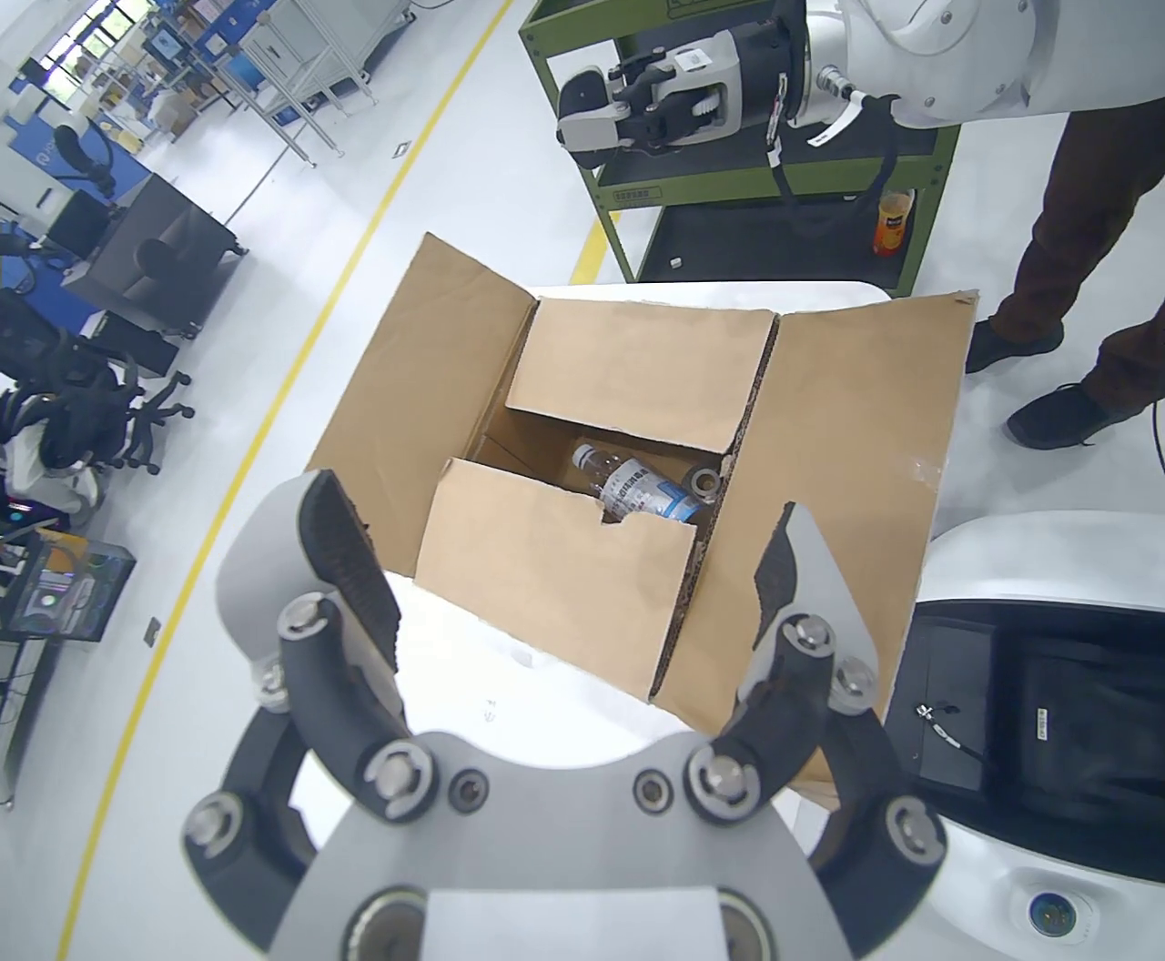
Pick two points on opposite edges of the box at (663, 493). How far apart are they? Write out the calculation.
Actual span ≈ 43.7 cm
Edges: (313, 456), (930, 522)
Span in the image = √((930 - 313)² + (522 - 456)²) = 621 px
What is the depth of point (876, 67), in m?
0.231
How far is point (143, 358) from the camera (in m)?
2.667
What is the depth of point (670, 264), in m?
1.250
